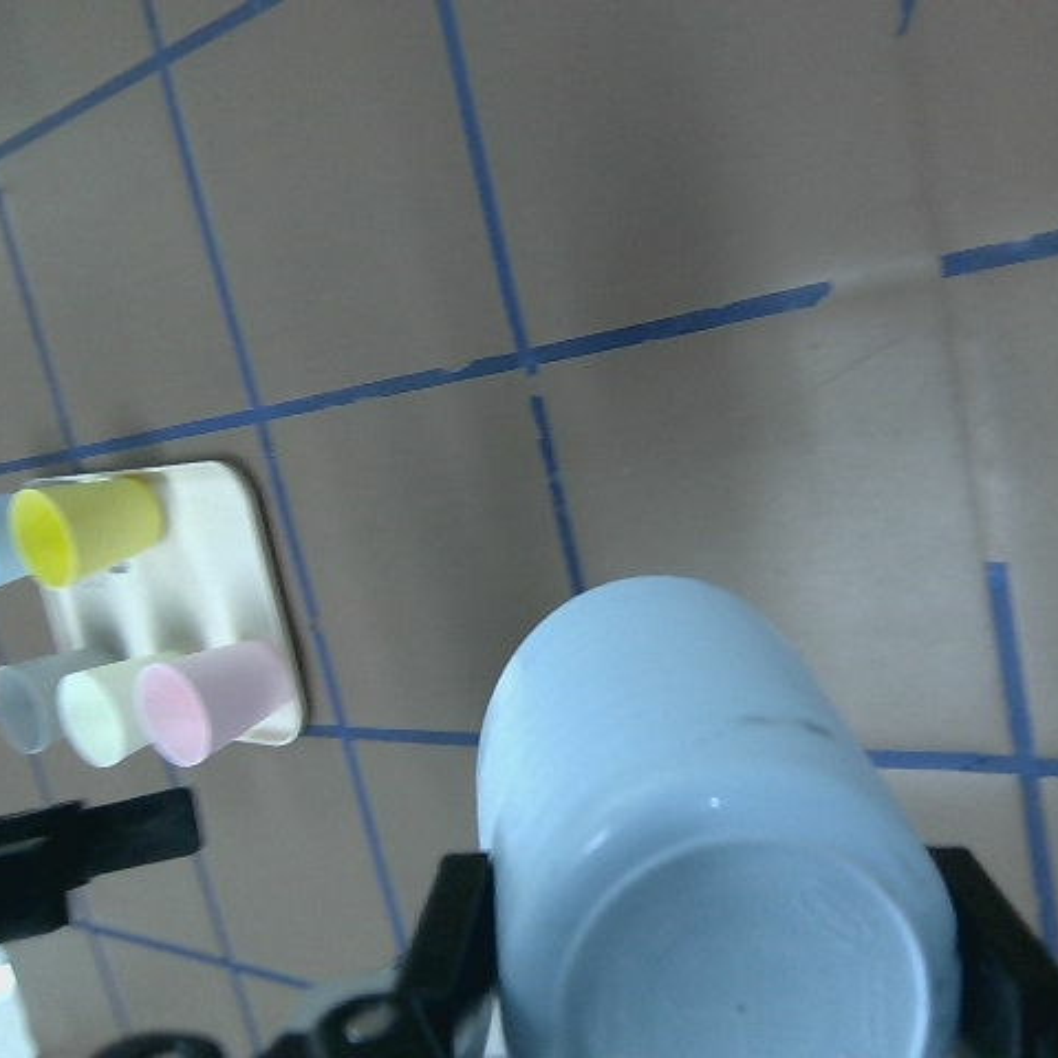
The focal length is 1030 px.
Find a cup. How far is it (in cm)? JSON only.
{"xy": [73, 527], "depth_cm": 73.6}
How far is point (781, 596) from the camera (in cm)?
53.9
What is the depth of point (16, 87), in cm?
76.5
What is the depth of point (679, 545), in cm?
56.3
